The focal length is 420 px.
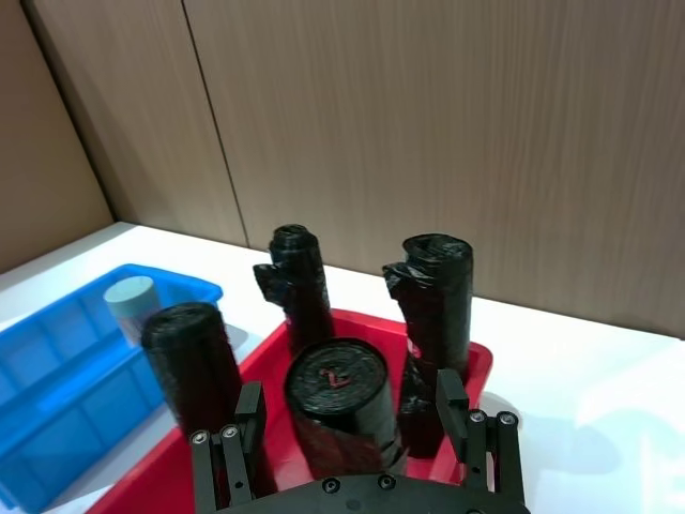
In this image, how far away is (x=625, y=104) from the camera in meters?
0.33

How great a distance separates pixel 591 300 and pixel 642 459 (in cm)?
16.5

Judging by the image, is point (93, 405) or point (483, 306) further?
point (483, 306)

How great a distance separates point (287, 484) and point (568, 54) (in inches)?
15.94

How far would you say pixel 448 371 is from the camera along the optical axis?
0.16m

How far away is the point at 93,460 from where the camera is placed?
13.88 inches

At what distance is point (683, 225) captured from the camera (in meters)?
0.35

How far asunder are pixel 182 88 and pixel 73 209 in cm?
39.3

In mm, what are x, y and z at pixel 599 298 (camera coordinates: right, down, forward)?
(259, 41, 419)

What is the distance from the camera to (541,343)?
0.42 meters

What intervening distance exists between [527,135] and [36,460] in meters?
0.48

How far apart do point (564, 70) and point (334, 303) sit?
1.116ft

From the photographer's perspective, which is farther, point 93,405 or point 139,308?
point 139,308

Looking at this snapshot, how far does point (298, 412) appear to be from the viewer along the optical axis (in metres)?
0.17

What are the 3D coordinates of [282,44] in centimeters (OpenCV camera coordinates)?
(-6.7, -24.4, 47.9)

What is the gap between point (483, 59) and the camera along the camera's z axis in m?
0.37

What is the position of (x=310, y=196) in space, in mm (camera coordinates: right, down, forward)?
(-40, -82, 566)

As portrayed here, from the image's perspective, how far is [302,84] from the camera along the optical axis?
0.49m

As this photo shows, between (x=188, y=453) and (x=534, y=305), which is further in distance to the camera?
(x=534, y=305)

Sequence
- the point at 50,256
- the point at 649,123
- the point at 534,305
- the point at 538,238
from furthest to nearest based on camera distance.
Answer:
1. the point at 50,256
2. the point at 534,305
3. the point at 538,238
4. the point at 649,123

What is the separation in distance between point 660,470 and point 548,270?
0.20 metres

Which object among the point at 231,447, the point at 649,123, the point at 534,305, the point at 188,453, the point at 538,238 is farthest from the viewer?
the point at 534,305

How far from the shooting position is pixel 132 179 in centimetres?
78.7
